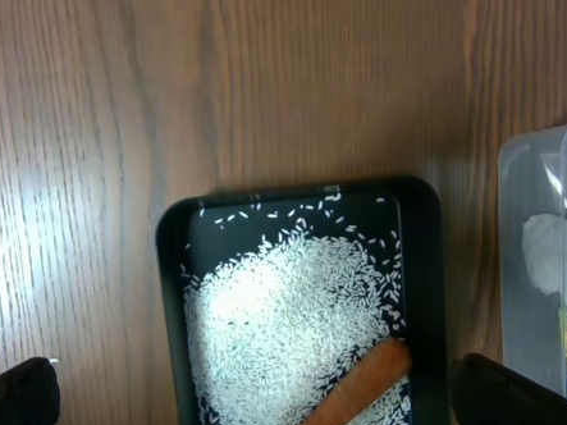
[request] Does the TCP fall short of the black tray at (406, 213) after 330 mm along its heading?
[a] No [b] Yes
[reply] [a] No
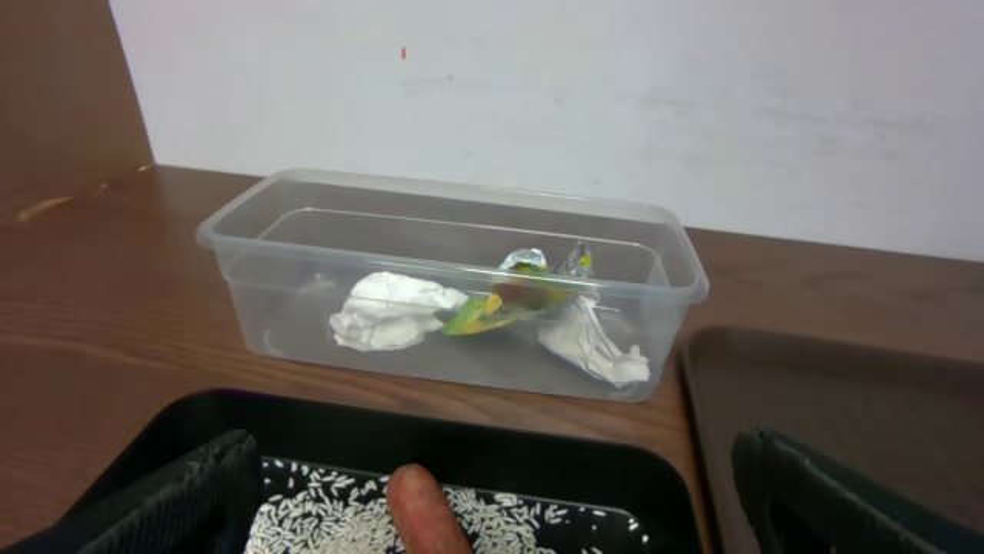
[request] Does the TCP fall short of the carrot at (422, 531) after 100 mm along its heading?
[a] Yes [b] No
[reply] [b] No
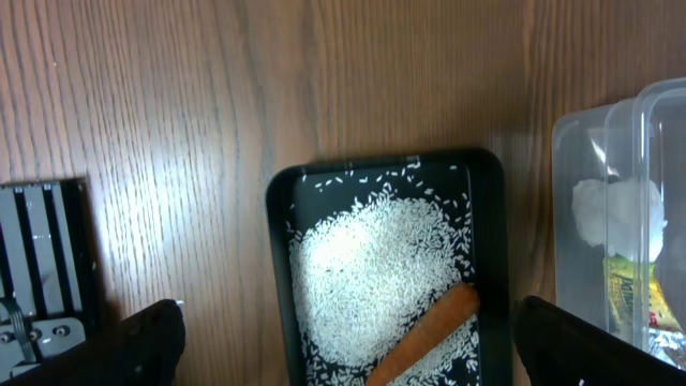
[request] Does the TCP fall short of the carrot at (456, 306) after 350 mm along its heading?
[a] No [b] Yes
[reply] [a] No
